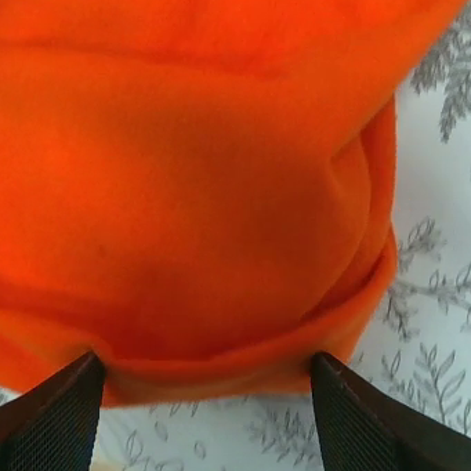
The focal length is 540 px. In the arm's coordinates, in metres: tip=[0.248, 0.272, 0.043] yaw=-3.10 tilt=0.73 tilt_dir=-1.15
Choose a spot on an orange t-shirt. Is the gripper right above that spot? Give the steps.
Orange t-shirt: at (42, 160)
Where the gripper would land: (205, 364)
Gap right in the picture ~ -0.047 m
Gap up in the picture ~ 0.055 m
Picture right, in the arm's axes = (cos(yaw), sin(yaw)) = (cos(-3.10), sin(-3.10)) = (-0.999, -0.042)
Picture up, in the arm's axes = (-sin(yaw), cos(yaw)) = (0.042, -0.999)
Move = gap right * picture right + gap up * picture up = -0.047 * (-0.999, -0.042) + 0.055 * (0.042, -0.999) = (0.049, -0.053) m
New position = tip + move = (0.248, 0.272) + (0.049, -0.053) = (0.297, 0.219) m
Distance to move = sqrt(0.049**2 + (-0.053)**2) = 0.072 m
Lined up (within 0.02 m)? 0.072 >= 0.02, so no
